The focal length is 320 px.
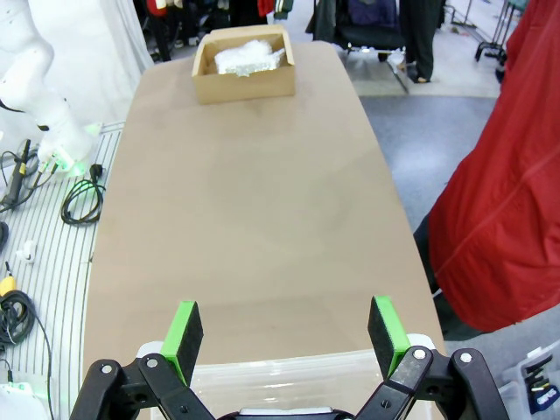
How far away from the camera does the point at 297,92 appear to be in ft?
2.489

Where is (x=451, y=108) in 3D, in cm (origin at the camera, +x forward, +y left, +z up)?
(205.9, -127.3, 81.3)

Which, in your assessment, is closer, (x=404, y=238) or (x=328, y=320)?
(x=328, y=320)

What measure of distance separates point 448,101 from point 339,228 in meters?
2.151

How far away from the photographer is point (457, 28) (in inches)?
113.36

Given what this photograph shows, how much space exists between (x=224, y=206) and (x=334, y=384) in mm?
361

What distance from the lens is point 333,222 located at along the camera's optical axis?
21.88 inches

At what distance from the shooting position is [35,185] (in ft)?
2.504

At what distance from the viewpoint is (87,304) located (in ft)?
1.606

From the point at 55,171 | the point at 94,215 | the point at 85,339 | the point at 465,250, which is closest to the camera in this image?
the point at 85,339

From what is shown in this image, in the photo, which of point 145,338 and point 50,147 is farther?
point 50,147

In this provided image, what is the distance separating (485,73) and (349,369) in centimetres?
309.9

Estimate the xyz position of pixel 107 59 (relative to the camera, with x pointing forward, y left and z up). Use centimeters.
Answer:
(154.6, 103.8, 94.2)

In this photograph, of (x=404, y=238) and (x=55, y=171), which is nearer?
(x=404, y=238)

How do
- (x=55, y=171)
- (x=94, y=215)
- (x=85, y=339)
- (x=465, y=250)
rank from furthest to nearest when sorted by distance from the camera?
(x=55, y=171) > (x=94, y=215) > (x=465, y=250) > (x=85, y=339)

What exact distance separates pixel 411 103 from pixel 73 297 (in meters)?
2.284

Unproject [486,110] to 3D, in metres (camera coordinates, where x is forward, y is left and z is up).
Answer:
(2.067, -1.638, 0.850)

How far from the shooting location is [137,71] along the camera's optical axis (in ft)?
6.135

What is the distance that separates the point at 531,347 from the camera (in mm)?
1150

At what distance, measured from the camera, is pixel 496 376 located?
1111mm

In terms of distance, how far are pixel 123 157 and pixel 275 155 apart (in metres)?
0.356

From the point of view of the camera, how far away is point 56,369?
539mm

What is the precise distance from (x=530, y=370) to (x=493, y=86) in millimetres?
2385
